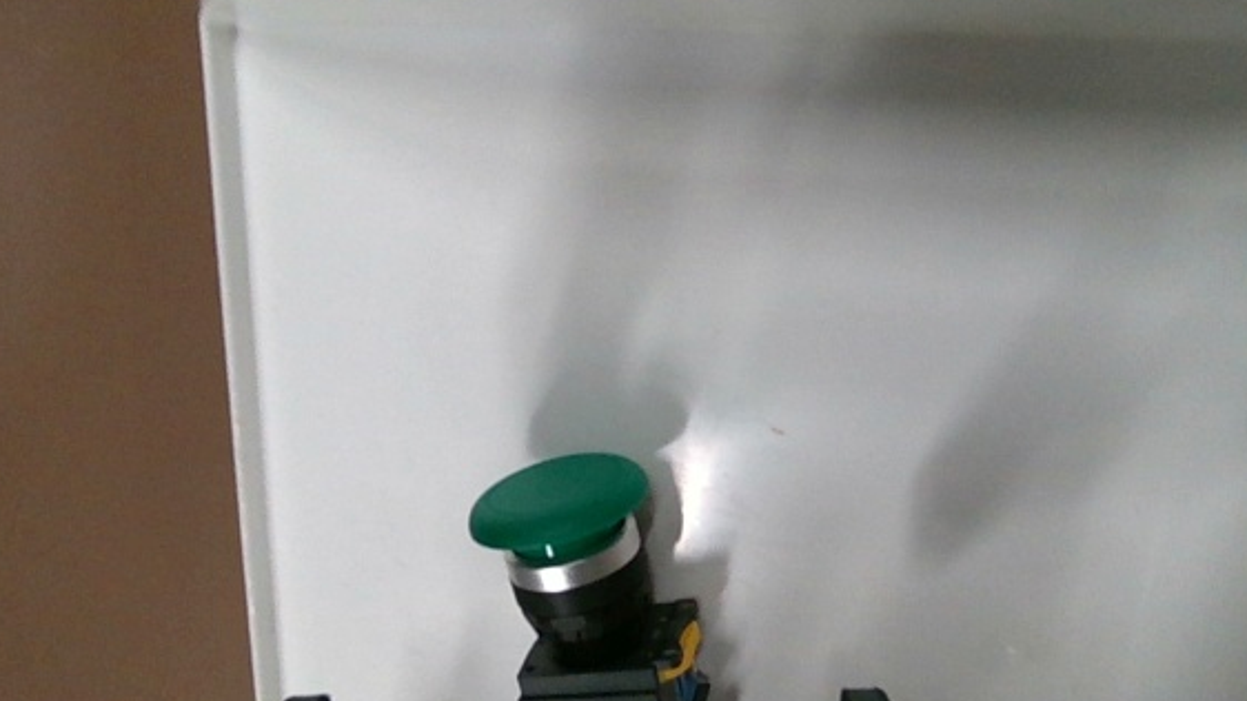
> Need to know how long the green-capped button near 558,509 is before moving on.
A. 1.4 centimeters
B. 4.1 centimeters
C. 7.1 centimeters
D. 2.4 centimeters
B
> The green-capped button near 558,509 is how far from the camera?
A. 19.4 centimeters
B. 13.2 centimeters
A
